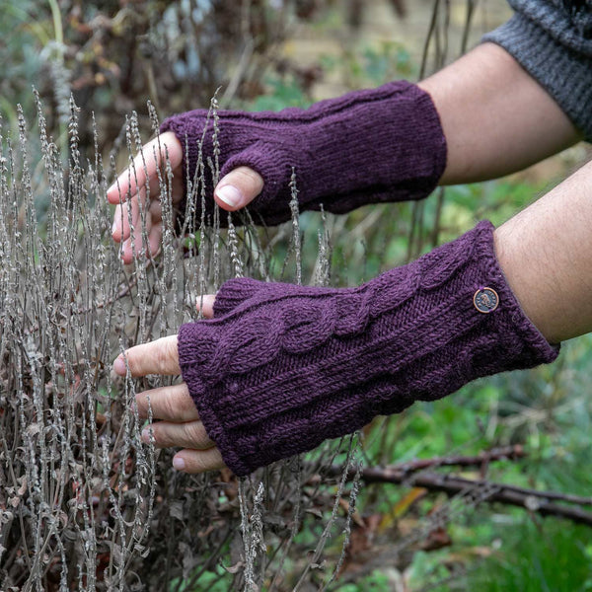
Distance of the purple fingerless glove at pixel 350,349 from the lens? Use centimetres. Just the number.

71.4

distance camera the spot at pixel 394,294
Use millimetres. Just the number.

727

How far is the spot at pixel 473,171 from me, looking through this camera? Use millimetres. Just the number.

978

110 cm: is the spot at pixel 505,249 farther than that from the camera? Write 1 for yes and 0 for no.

0

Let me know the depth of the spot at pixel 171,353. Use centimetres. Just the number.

70.7

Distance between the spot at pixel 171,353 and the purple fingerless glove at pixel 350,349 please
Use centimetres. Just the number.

10.4

